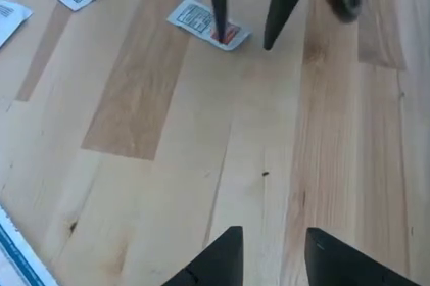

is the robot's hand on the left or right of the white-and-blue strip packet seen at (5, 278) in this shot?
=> right
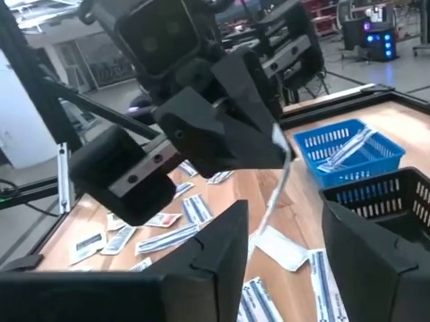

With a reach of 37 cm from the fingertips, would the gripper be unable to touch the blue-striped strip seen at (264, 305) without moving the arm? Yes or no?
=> no
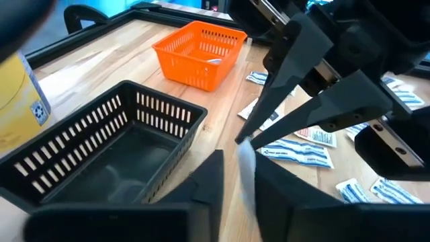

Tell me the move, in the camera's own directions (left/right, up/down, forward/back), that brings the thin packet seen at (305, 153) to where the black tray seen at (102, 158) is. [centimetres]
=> left: 24.3 cm, down: 0.1 cm and back: 3.5 cm
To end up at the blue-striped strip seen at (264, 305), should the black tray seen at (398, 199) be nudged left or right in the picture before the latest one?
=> left
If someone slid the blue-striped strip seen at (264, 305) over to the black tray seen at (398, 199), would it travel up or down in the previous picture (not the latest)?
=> up
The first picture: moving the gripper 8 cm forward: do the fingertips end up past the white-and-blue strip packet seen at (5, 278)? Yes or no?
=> yes
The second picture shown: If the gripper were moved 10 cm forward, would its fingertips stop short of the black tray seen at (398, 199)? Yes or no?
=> yes
